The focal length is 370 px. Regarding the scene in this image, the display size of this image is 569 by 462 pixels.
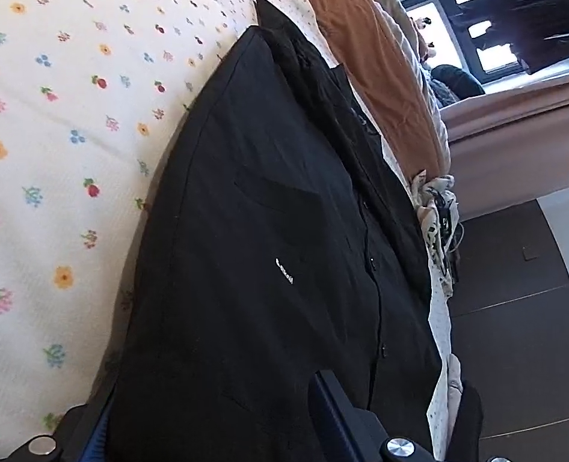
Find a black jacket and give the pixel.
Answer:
(257,259)

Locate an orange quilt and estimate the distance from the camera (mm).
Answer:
[365,30], 784 mm

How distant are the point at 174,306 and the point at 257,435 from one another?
0.177ft

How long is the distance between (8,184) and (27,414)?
6.5 cm

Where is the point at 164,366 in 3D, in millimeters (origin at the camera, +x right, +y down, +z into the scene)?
(-33, 37, 93)

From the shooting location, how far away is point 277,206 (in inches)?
7.79

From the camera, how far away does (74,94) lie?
119mm

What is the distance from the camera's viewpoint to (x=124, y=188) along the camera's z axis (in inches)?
5.04

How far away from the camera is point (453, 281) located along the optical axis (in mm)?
1923

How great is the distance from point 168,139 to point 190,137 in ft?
0.052

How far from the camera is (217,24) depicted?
0.271 metres

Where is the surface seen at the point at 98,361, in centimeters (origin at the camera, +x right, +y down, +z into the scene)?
(-5.4, 3.8, 9.3)

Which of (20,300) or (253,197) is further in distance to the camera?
(253,197)

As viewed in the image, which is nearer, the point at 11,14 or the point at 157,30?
the point at 11,14

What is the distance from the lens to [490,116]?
159.1 centimetres

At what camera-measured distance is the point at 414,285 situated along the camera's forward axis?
1.772 ft

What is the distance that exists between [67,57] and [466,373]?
2.007 meters

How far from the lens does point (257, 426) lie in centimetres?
11.4
